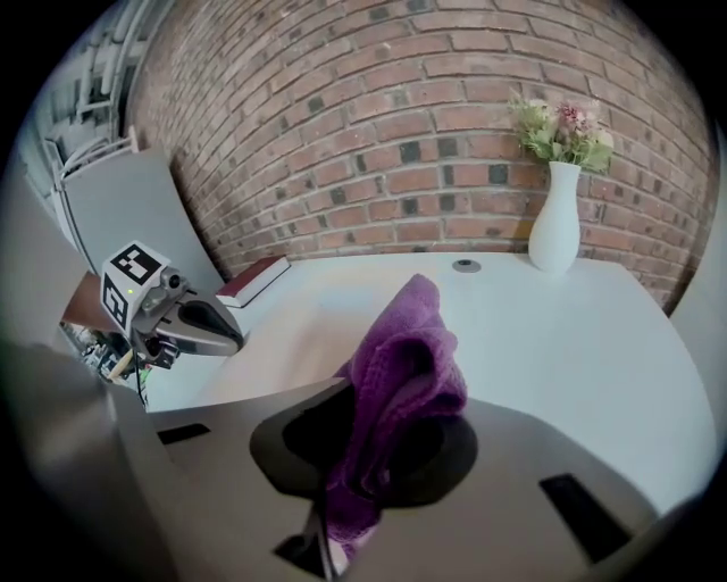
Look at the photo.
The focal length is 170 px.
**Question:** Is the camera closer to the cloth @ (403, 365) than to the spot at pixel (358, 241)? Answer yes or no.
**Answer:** Yes.

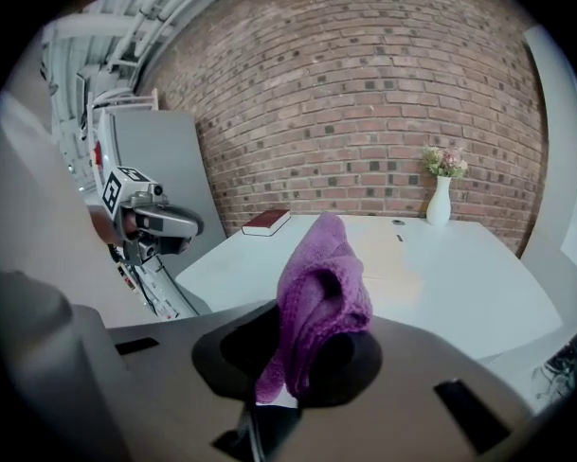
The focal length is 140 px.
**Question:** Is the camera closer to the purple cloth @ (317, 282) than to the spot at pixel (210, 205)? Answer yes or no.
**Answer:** Yes.

